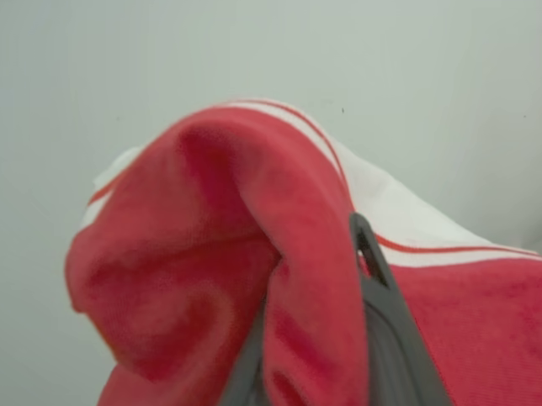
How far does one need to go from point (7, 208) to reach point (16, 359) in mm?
215

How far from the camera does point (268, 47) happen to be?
0.612 metres

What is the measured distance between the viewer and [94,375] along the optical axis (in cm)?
64.4

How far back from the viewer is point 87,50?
526 mm

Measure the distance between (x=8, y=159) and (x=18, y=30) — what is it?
152 millimetres

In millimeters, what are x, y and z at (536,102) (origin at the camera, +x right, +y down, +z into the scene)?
(614, -233, 872)

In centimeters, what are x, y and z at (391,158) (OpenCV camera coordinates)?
(22.9, -8.5, 75.6)

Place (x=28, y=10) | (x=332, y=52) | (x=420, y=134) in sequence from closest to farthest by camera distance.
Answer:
(x=28, y=10) < (x=332, y=52) < (x=420, y=134)

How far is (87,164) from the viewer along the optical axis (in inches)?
22.16

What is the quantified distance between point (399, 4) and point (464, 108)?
26.0 centimetres

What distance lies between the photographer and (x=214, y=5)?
0.566m

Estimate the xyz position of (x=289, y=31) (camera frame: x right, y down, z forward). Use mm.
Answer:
(29, -262, 617)

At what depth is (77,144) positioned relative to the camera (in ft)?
1.808

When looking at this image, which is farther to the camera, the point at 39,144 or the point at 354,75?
the point at 354,75

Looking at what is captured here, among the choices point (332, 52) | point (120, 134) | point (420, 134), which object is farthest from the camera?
point (420, 134)

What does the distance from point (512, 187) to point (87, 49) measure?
91.3 cm

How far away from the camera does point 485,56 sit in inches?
30.60

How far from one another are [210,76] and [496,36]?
1.951 feet

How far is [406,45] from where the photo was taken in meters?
0.702

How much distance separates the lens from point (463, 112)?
0.795 meters

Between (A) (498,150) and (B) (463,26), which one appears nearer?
(B) (463,26)

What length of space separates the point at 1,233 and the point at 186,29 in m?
0.352
